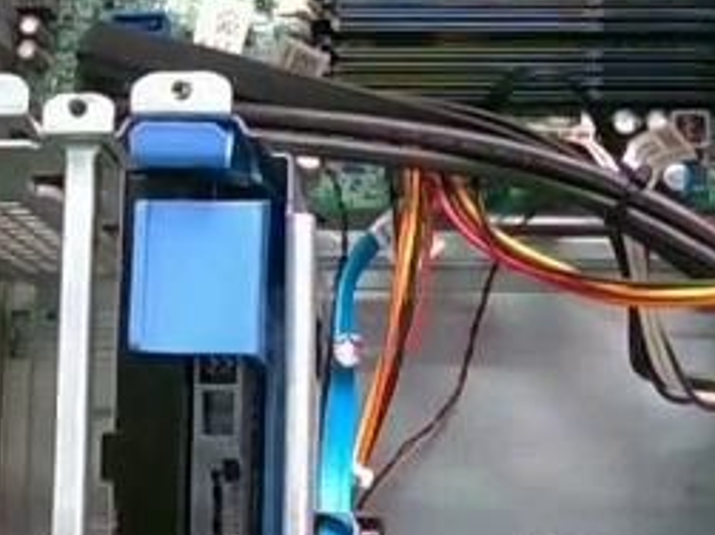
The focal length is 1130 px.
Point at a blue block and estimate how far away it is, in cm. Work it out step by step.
Location: (200, 251)
Endpoints: (195, 355), (201, 201)
Size in the image = √((201 − 195)² + (355 − 201)²) = 154 px
Physical size ≈ 2.6 cm
Depth = focal length × physical size ÷ size in the image = 1130 × 2.6 ÷ 154 = 19.1 cm
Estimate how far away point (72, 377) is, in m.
0.191
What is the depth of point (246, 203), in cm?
19.1
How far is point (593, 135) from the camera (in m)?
0.310
